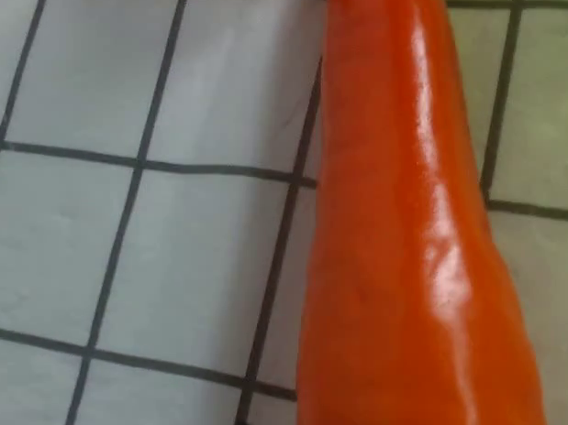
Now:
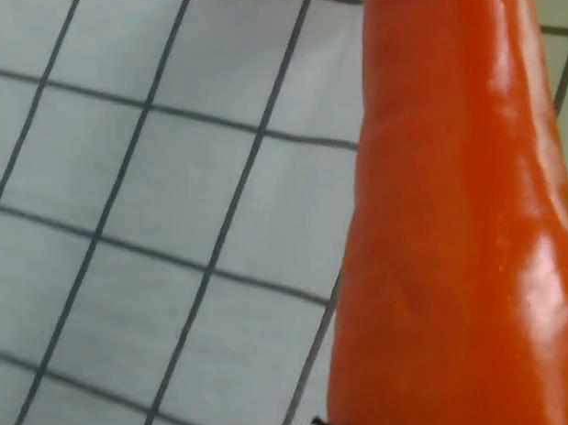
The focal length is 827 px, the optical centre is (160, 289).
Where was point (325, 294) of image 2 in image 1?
[238, 371]
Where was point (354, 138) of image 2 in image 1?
[255, 162]
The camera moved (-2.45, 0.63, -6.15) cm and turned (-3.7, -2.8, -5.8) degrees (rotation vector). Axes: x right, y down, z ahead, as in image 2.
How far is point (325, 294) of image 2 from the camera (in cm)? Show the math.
Same point in image 1: (238, 371)
Lens distortion: small
Corrected for the turn = (238, 371) rotated by (3.7, 2.8, 5.8) degrees = (272, 327)
Shift in x = 272 - 325 = -53 px
Pixels from centre = 272 - 160 = 112 px
Depth = (focal length × move right - pixels from centre × move ahead) / shift = (827 × (-2.45) - 112 × (-6.15)) / (-53) = (-2026.15 - (-688.8)) / (-53) = -1337.35 / (-53) = 25.2 cm
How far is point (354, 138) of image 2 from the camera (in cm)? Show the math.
Same point in image 1: (255, 162)
Lens distortion: small
Corrected for the turn = (255, 162) rotated by (3.7, 2.8, 5.8) degrees = (313, 118)
Shift in x = 313 - 354 = -41 px
Pixels from centre = 313 - 160 = 153 px
Depth = (focal length × move right - pixels from centre × move ahead) / shift = (827 × (-2.45) - 153 × (-6.15)) / (-41) = (-2026.15 - (-940.95)) / (-41) = -1085.2 / (-41) = 26.5 cm
